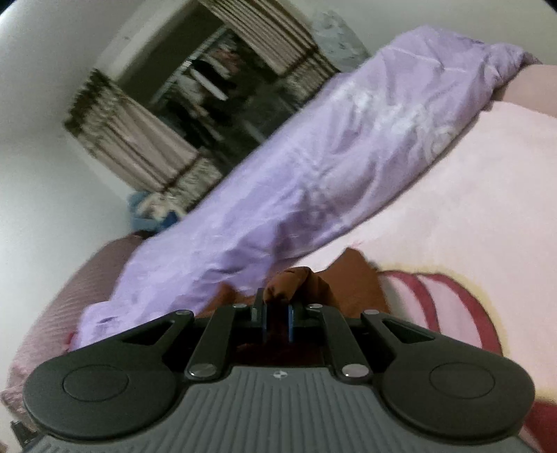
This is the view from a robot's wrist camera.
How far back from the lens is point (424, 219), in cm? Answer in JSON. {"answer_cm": 28.2}
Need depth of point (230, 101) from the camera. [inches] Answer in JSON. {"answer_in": 112.9}
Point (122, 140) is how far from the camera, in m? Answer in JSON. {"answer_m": 2.176}
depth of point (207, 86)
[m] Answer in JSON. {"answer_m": 2.494}
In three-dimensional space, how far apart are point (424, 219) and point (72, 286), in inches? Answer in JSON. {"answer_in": 80.1}
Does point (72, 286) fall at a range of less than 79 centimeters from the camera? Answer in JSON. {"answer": false}
